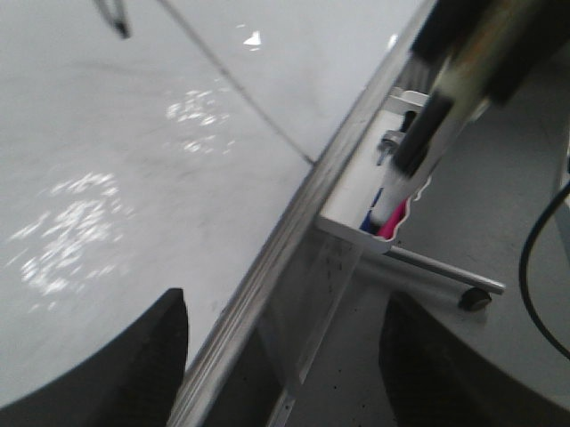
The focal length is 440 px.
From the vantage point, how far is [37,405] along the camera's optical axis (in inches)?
2.41

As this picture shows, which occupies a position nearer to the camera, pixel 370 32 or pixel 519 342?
pixel 370 32

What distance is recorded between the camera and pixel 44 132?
0.197 metres

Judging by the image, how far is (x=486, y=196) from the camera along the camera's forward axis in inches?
53.59

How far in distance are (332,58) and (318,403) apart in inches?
34.77

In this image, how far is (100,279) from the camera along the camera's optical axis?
7.92 inches

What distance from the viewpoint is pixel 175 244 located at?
226mm

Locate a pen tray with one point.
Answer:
(374, 228)

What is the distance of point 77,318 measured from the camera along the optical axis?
193 millimetres

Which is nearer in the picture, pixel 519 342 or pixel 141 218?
pixel 141 218

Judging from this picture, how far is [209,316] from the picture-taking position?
0.230 meters

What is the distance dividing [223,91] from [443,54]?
0.497ft

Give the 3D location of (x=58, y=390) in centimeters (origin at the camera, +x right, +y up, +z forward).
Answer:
(-3.4, -2.9, 6.6)

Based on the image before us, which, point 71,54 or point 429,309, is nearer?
point 71,54

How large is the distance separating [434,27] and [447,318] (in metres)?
1.118

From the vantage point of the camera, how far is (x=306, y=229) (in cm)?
27.5

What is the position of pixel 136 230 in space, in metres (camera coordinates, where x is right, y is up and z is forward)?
(-0.072, -0.017, 0.215)

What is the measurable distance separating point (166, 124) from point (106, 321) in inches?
4.03
